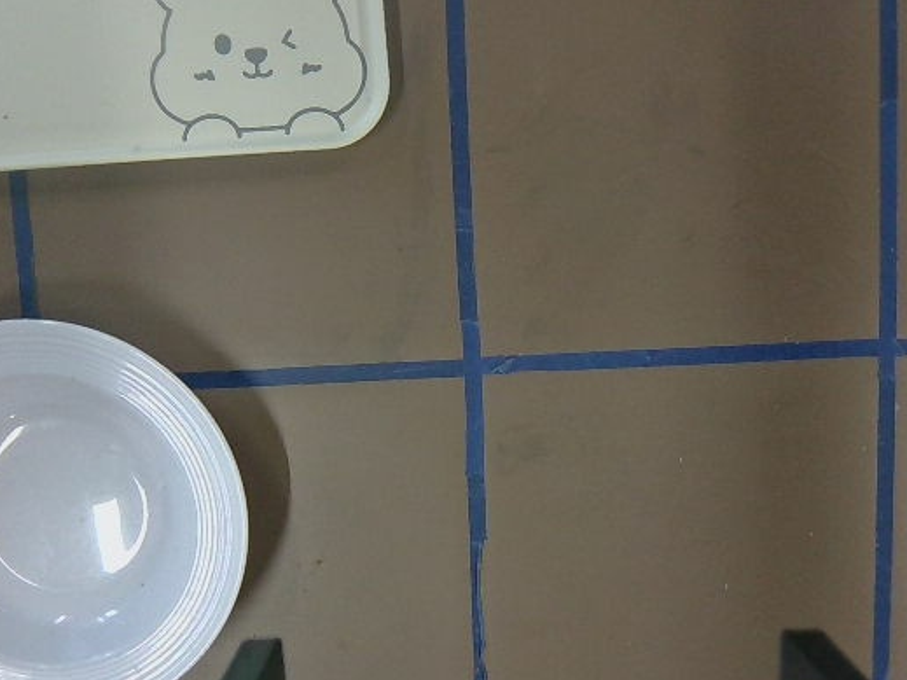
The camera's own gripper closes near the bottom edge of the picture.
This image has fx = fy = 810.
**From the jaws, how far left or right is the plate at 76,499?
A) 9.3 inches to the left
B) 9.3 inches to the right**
A

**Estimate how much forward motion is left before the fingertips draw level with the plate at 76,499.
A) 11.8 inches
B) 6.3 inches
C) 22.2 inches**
A

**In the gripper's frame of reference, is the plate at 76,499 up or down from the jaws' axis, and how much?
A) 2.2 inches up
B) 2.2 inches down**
B

